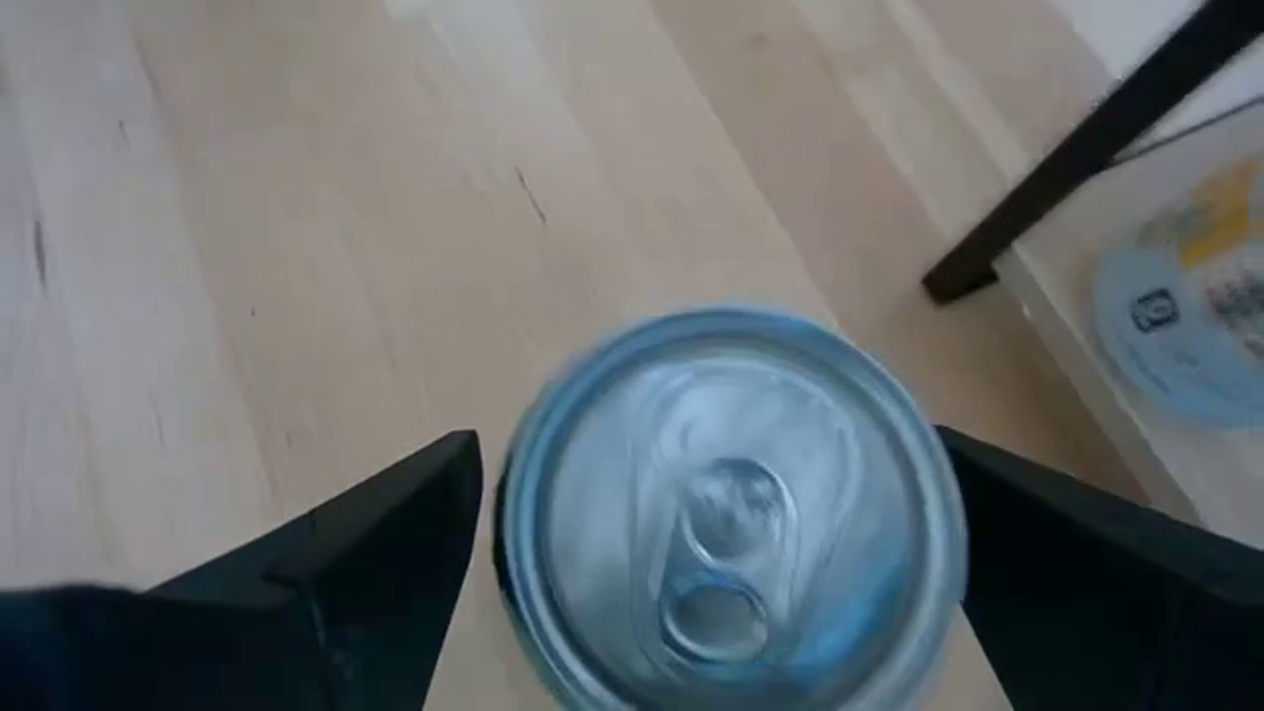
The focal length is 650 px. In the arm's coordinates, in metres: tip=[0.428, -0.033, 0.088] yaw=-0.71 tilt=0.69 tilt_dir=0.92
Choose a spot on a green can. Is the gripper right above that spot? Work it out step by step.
Green can: pixel (731, 474)
Spot straight below the gripper: (694, 468)
Offset right in the picture ≈ 0.004 m
Offset up in the picture ≈ -0.006 m
Picture right, in the arm's axes = (cos(yaw), sin(yaw)) = (cos(-0.71), sin(-0.71)) = (0.758, -0.652)
Picture up, in the arm's axes = (-sin(yaw), cos(yaw)) = (0.652, 0.758)
Move = offset right * picture right + offset up * picture up = 0.004 * (0.758, -0.652) + (-0.006) * (0.652, 0.758) = (-0.001, -0.007) m
Target = tip + move = (0.428, -0.033) + (-0.001, -0.007) = (0.427, -0.040) m
Length of the move = sqrt((-0.001)^2 + (-0.007)^2) = 0.007 m
Lined up (within 0.02 m)? 0.007 < 0.02, so yes
